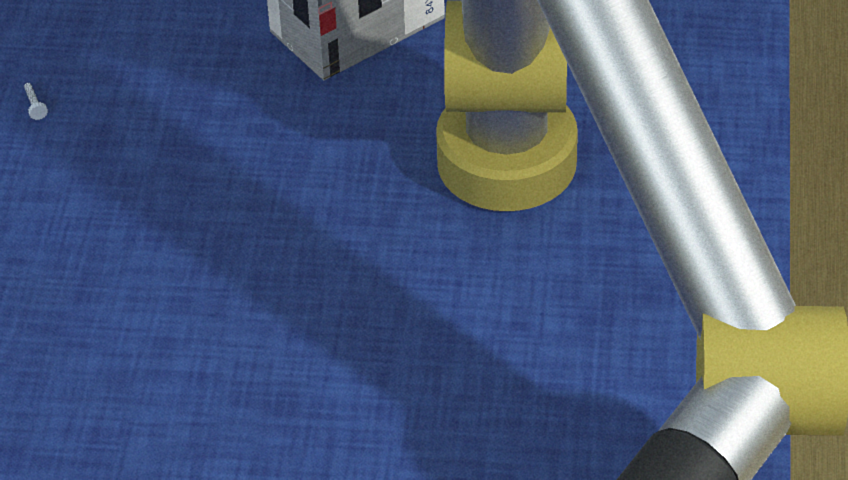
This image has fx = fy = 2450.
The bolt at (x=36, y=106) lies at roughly one hundred fifty-eight centimetres from the camera.
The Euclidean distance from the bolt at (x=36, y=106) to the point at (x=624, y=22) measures forty-nine centimetres.
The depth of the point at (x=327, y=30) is one hundred fifty-eight centimetres.
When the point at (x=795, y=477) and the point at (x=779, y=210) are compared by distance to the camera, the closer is the point at (x=779, y=210).
